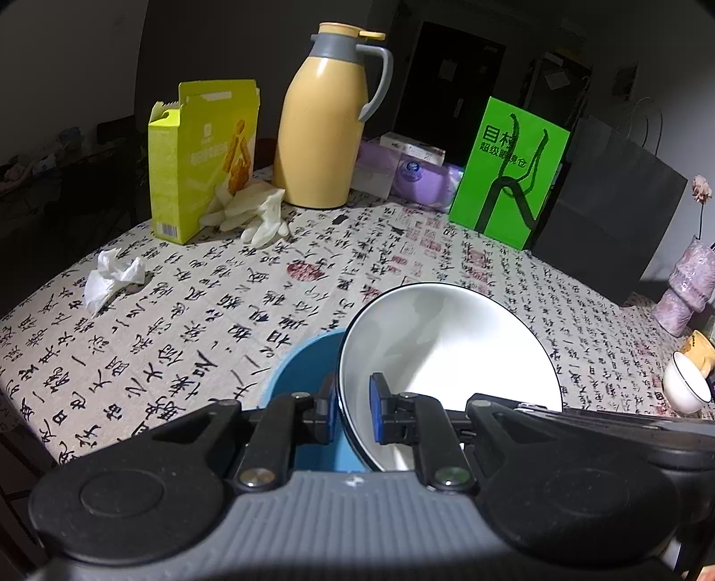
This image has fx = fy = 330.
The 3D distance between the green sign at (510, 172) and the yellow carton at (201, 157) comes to 552 millimeters.
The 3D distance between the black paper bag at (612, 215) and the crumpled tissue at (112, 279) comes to 836 millimeters.
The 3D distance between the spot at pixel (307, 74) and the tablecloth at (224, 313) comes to 391 millimeters.
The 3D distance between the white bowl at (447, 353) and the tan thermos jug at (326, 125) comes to 424 millimeters.
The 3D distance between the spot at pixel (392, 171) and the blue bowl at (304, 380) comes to 565 millimeters.
